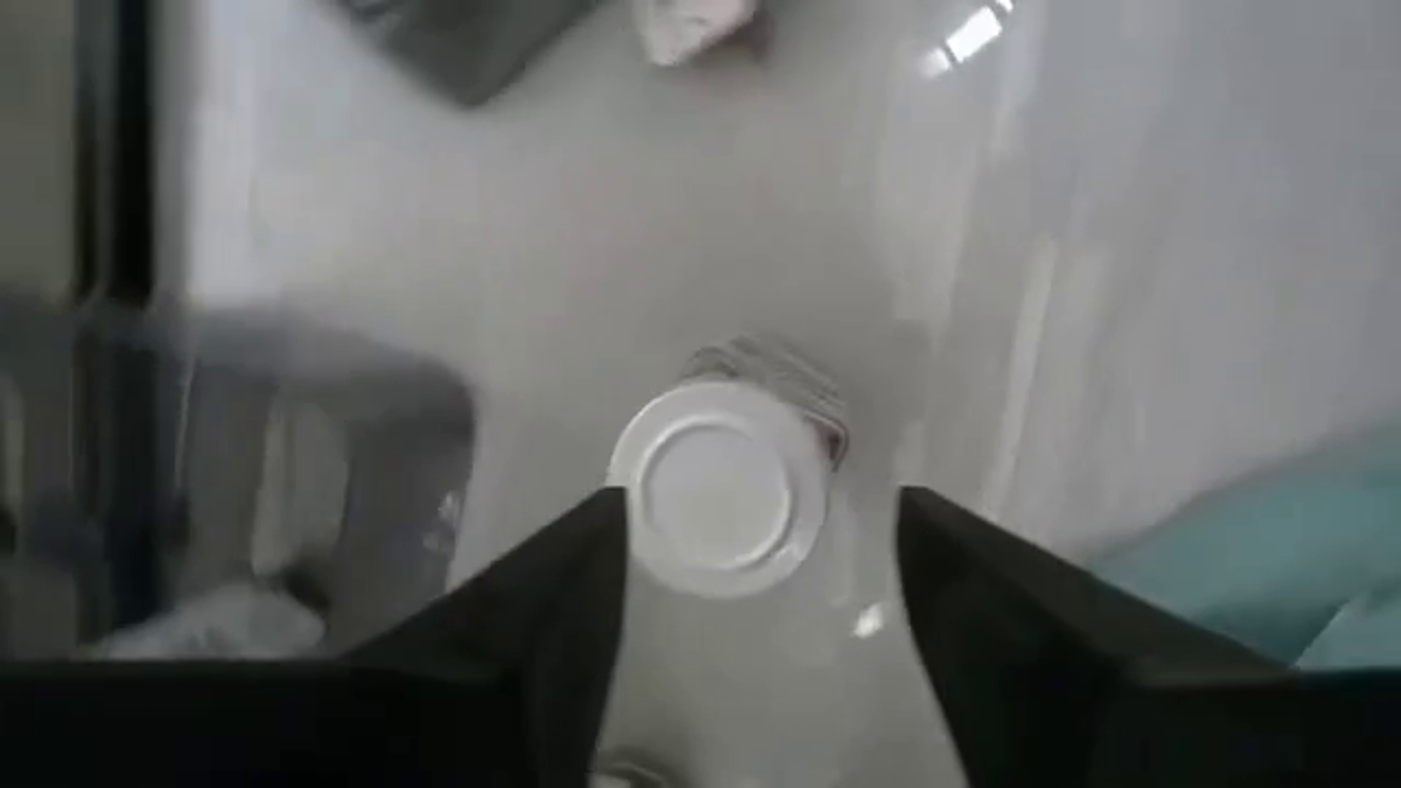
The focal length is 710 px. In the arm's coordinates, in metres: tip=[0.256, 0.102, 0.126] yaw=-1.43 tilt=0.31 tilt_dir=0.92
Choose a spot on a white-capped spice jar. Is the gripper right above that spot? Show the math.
White-capped spice jar: pixel (705, 487)
Spot straight below the gripper: (790, 484)
Offset right in the image ≈ -0.016 m
Offset up in the image ≈ -0.001 m
Image right, in the arm's axes = (cos(yaw), sin(yaw)) = (cos(-1.43), sin(-1.43)) = (0.140, -0.990)
Image up, in the arm's axes = (-sin(yaw), cos(yaw)) = (0.990, 0.140)
Move = offset right · image right + offset up · image up = -0.016 · (0.140, -0.990) + (-0.001) · (0.990, 0.140) = (-0.003, 0.016) m
Target = tip + move = (0.256, 0.102) + (-0.003, 0.016) = (0.253, 0.118) m
Distance to move = √((-0.003)² + 0.016²) = 0.016 m
Lined up (within 0.02 m)? 0.016 < 0.02, so yes
